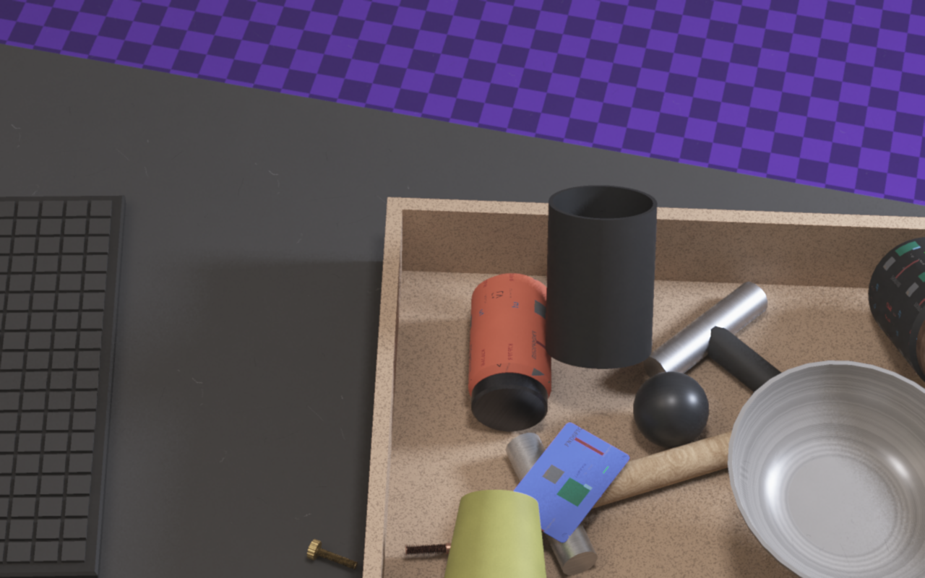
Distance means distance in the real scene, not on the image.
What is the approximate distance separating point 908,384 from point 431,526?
35.3cm

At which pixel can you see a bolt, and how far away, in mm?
[332, 556], 1719 mm

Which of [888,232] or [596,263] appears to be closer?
[596,263]

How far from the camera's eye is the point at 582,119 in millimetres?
2915

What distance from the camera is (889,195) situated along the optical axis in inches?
112.13

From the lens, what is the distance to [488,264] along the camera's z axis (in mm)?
1891

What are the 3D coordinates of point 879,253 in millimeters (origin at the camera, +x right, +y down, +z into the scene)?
(320, -27, 1868)

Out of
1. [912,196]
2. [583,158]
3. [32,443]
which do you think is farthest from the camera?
[912,196]

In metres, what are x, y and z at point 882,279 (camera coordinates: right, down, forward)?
(0.315, -0.007, 1.819)

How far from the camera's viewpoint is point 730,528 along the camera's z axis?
1.75 metres

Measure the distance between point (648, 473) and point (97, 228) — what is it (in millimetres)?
480

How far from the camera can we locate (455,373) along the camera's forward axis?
72.27 inches

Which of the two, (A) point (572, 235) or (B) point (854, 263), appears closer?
(A) point (572, 235)

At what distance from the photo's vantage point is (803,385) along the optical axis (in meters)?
1.71

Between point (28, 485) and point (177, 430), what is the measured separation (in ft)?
0.39

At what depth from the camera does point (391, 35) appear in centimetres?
299.9

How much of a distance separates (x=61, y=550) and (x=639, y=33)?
1481mm

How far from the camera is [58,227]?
1901mm

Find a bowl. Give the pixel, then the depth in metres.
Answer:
[834, 471], 1.711 metres
